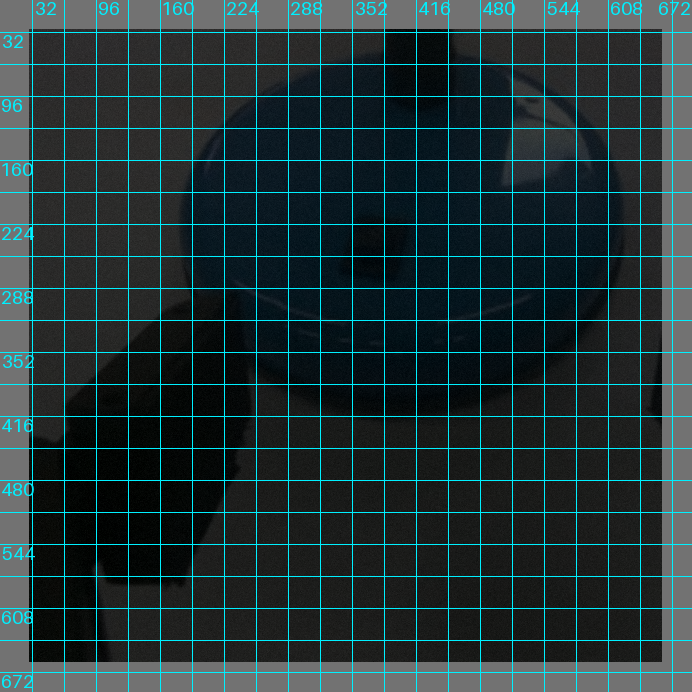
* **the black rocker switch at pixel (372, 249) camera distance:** 164 millimetres
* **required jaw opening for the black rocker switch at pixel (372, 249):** 15 millimetres
